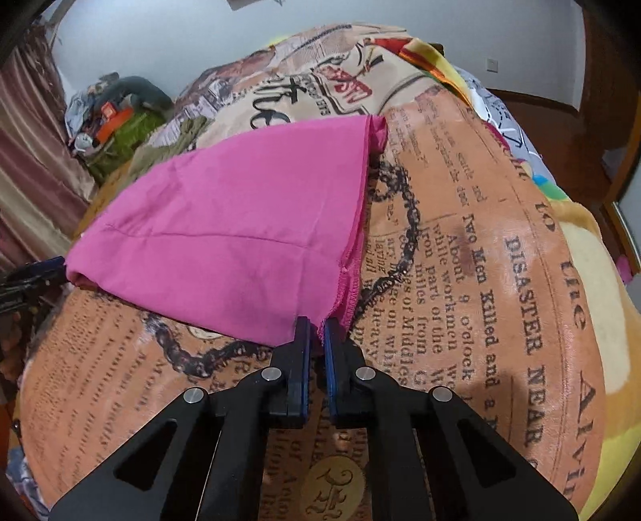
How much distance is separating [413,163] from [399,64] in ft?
0.53

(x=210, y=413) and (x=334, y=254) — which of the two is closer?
(x=210, y=413)

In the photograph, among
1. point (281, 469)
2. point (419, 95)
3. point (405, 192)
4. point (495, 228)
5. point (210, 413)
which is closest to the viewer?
point (210, 413)

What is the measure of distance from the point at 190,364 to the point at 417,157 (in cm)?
22.1

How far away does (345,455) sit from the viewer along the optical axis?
0.09 m

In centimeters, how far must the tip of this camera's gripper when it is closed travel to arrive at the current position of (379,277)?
5.0

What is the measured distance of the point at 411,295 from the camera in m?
0.14

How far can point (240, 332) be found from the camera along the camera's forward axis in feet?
0.36

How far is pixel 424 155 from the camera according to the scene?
7.20 inches

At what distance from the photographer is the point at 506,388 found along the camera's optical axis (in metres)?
0.08

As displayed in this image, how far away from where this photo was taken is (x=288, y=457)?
8.6cm

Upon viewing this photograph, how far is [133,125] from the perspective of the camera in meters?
1.09

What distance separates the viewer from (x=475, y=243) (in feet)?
0.40

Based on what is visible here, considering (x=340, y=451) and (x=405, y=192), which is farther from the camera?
(x=405, y=192)

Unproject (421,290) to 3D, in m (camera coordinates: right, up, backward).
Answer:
(0.064, -0.015, -0.137)

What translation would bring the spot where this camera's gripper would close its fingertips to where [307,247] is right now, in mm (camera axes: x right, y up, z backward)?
(-4, 46, -4)

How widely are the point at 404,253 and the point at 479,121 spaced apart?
152 millimetres

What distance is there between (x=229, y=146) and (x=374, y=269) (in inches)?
7.10

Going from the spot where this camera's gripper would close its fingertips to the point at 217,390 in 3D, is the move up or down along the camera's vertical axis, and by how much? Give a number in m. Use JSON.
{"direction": "down", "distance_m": 0.018}

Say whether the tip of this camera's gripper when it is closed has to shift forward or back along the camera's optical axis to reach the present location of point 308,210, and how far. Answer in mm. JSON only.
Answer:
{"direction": "forward", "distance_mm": 24}

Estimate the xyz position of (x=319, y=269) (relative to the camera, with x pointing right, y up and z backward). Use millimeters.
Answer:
(3, -2, -127)

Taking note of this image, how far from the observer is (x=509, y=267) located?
4.10 inches

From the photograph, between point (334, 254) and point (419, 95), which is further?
point (419, 95)

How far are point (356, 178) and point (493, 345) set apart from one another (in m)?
0.14

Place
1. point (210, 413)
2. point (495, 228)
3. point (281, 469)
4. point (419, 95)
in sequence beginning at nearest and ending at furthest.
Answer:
point (210, 413) < point (281, 469) < point (495, 228) < point (419, 95)

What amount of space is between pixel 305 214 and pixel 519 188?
144 mm

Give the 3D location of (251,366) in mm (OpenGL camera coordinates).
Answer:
(-28, -46, -104)
